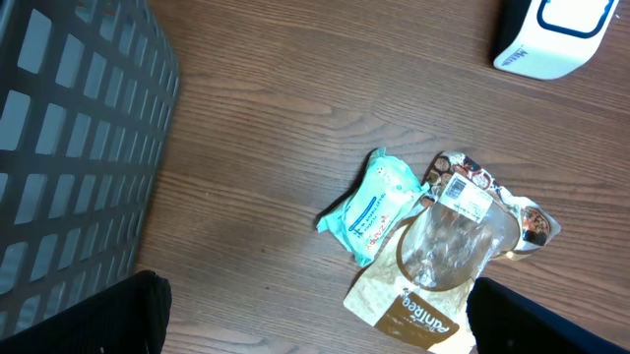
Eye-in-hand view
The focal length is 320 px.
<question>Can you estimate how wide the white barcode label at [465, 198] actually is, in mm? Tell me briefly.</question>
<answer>For the white barcode label at [465, 198], the width is 50 mm.</answer>
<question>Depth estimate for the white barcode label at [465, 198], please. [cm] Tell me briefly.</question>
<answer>The white barcode label at [465, 198] has a depth from the camera of 36.1 cm.</answer>
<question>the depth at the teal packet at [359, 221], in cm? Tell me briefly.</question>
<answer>The estimated depth of the teal packet at [359, 221] from the camera is 35.3 cm.</answer>
